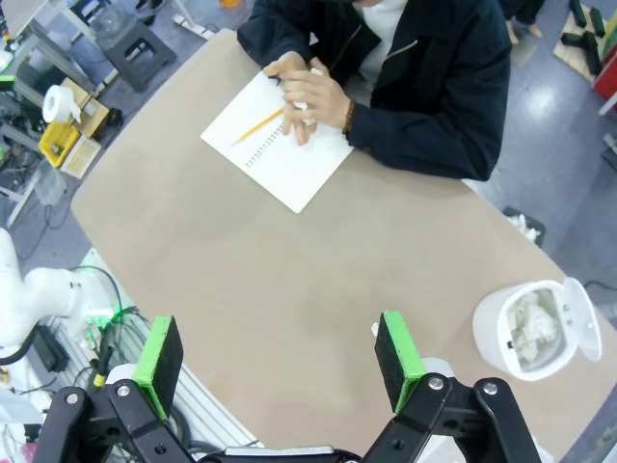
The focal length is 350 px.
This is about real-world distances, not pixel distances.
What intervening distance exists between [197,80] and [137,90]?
4.812ft

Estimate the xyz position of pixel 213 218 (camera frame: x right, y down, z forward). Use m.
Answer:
(-0.183, -0.042, 0.657)

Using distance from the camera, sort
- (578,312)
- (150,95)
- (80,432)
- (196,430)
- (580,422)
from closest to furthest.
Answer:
1. (80,432)
2. (578,312)
3. (580,422)
4. (196,430)
5. (150,95)

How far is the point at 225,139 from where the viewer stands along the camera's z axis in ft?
2.24

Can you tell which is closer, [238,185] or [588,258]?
[238,185]

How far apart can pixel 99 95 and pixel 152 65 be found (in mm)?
513

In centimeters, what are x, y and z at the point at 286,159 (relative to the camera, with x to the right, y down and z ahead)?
(-4.2, -15.2, 65.1)

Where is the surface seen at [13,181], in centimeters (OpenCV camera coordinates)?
(-238.5, -47.0, 207.3)

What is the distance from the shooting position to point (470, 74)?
1.558 ft

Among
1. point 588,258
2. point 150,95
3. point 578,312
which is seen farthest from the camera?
point 150,95

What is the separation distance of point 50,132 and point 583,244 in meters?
3.01

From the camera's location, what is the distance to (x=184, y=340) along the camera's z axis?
623 mm

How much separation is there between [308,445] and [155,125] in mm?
740

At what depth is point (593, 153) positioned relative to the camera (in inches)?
53.68

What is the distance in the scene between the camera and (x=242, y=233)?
2.102ft

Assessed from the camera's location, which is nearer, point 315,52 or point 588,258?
point 315,52

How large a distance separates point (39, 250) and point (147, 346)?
96.93 inches

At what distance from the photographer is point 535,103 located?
147.0 cm

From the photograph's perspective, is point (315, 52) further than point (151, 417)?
Yes

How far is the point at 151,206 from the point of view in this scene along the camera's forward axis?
2.260ft

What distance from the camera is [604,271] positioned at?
1.25 m

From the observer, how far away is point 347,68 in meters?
0.73

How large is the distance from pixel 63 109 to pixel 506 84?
194.4 cm
